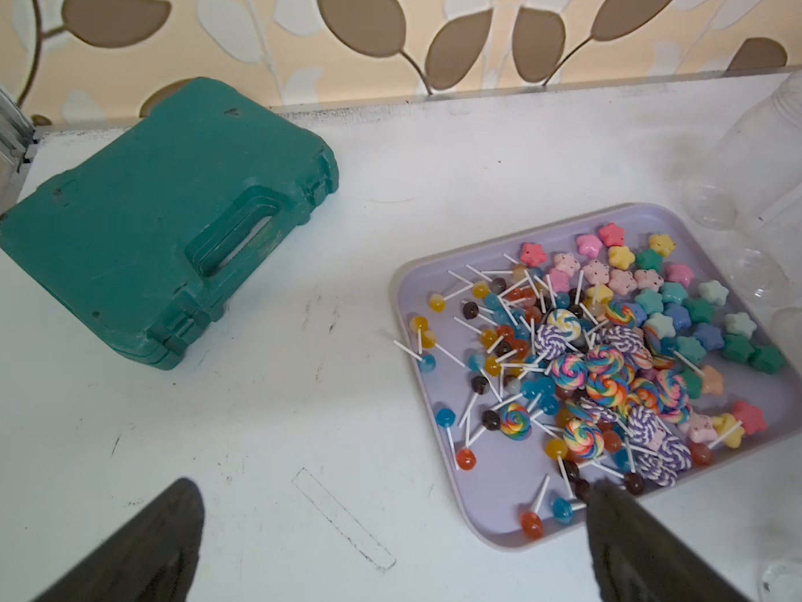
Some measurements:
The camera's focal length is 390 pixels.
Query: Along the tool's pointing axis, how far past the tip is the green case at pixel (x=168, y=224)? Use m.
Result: 0.248m
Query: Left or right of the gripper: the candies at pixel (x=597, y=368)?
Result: right
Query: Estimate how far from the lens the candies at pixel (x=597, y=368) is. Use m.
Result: 0.305m
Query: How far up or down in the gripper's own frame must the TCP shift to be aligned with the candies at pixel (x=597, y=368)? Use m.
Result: down 0.107m
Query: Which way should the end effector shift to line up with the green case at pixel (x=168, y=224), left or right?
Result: left
